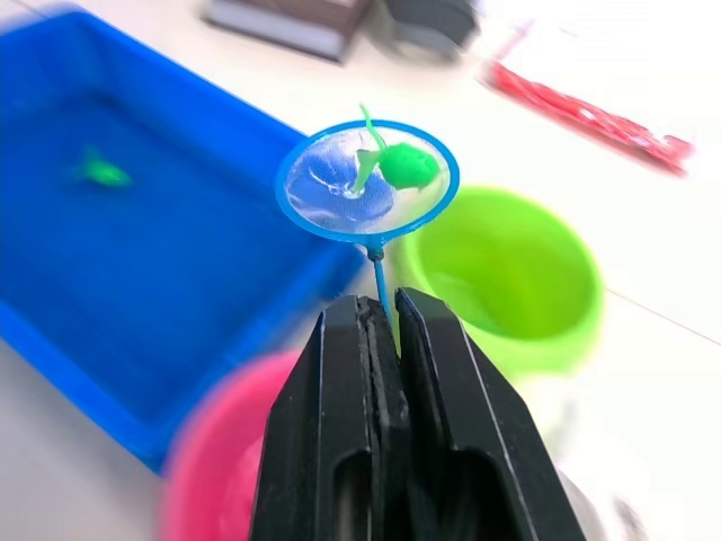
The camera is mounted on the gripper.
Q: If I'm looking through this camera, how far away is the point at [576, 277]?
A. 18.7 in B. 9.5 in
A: B.
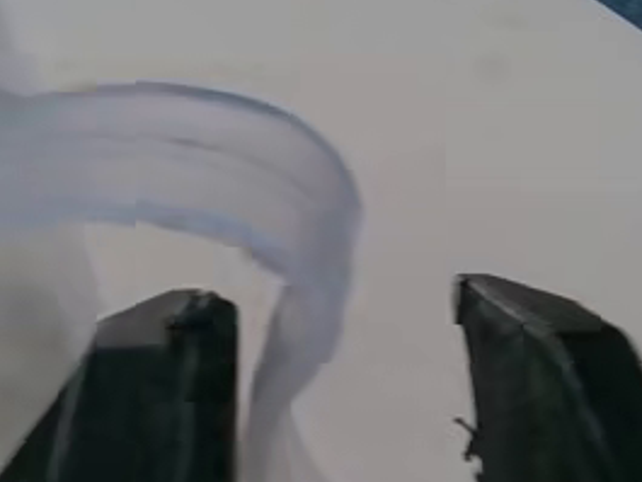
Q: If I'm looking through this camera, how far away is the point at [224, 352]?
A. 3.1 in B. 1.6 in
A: A.
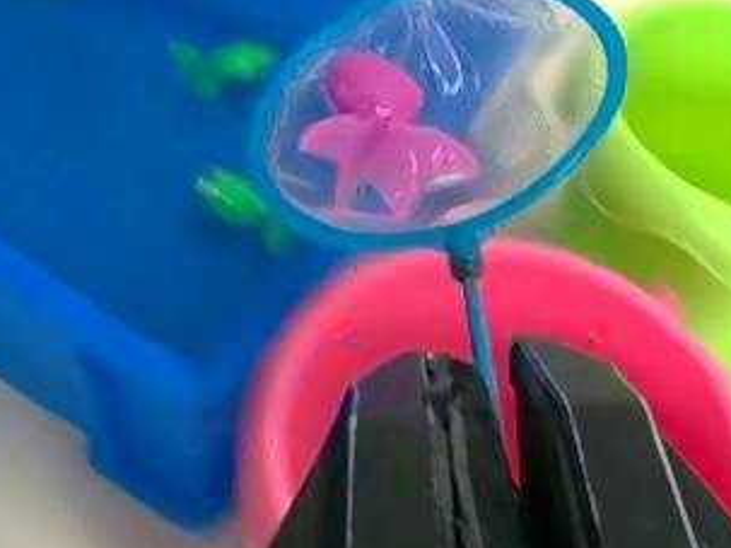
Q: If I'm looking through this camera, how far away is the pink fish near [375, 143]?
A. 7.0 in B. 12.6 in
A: A.
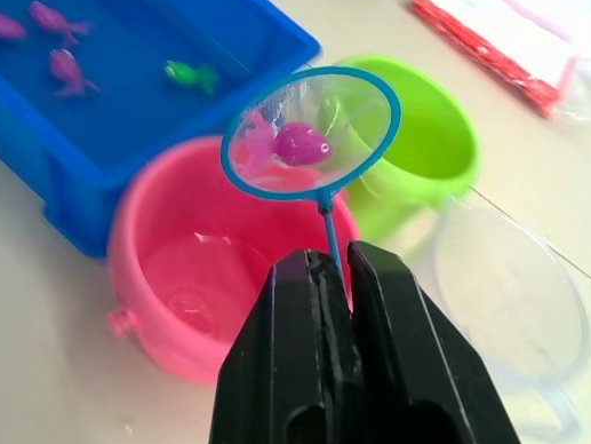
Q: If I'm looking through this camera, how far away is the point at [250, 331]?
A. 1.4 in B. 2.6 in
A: B.
